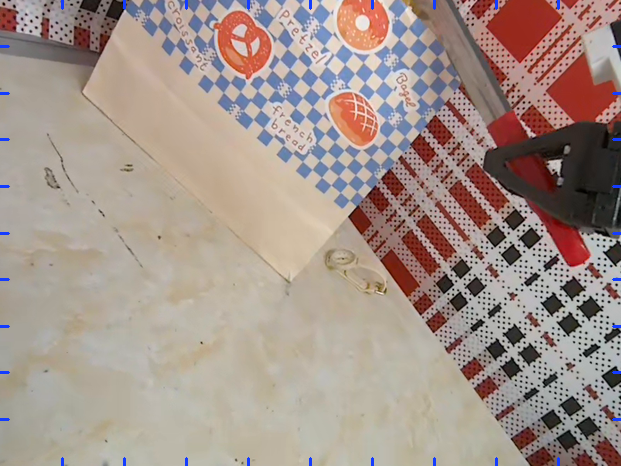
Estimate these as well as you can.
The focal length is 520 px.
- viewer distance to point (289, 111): 477 mm
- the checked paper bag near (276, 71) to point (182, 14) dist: 97 mm
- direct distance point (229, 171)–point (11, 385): 252 mm
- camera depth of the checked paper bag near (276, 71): 464 mm
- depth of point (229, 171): 524 mm
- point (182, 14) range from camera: 475 mm
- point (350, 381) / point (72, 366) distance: 259 mm
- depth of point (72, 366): 372 mm
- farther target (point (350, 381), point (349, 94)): Point (350, 381)
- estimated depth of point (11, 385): 344 mm
